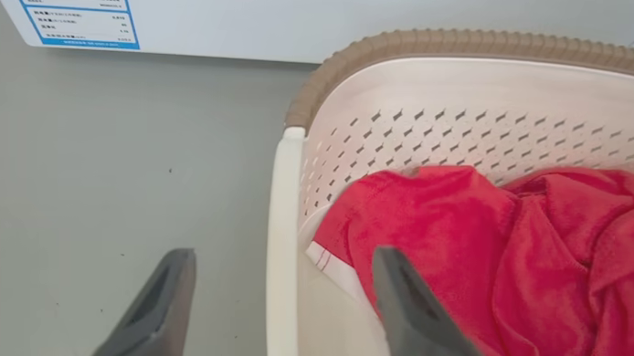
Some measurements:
Comparing how far the point at (601, 255) and the point at (584, 3) are from the camera, the farther is the point at (584, 3).
The distance between the camera and the point at (560, 215) comes out to 11.5 inches.
From the lens, the point at (71, 279) is about 11.6 inches away.
Seen from the camera, the point at (372, 238) lies at a depth of 11.7 inches.
Measured from the camera, the point at (478, 120) is 11.5 inches away.
Judging by eye, the point at (595, 73) is 10.1 inches from the camera.
Measured in 3D, the distance from the point at (560, 215) to the point at (372, 238) is 4.7 inches.
